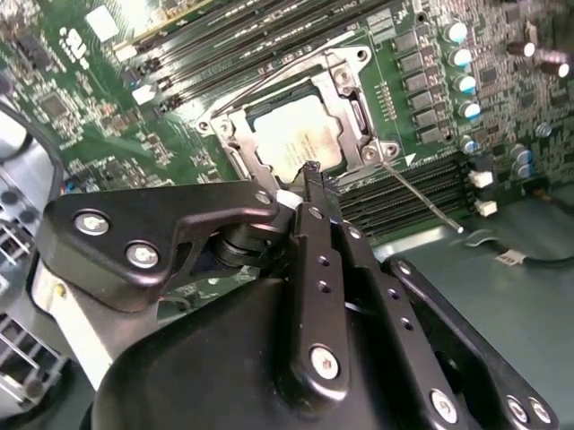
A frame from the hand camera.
closest to cam between pixel (228,226) and pixel (48,334)? Looks like pixel (48,334).
Between pixel (191,274) and pixel (228,226), how far is it? I get 1.8 cm.
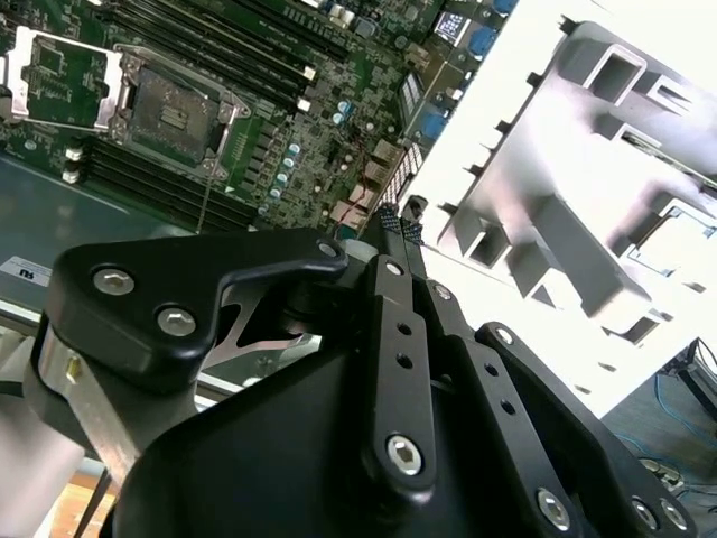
closest to cam between pixel (297,37) and pixel (679,263)? Looks like pixel (297,37).
Between pixel (690,161) and pixel (224,201), how far is it? I get 37.9 cm.
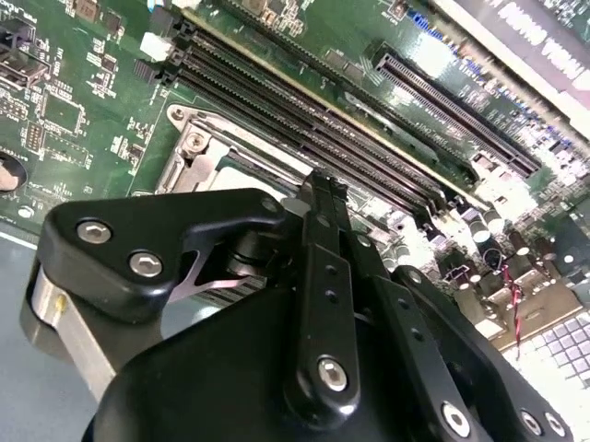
closest to cam between pixel (20,208) and pixel (463,215)? Looks like pixel (463,215).
Between pixel (543,169) and pixel (463,215), how far is it? I get 4.7 cm.
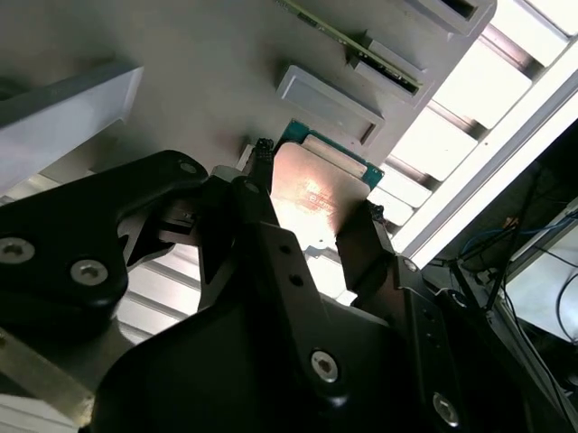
closest to cam between pixel (210,371) and pixel (461,193)? Looks like pixel (210,371).
Between pixel (39,216) and pixel (210,371), how far is it? I get 4.5 cm.
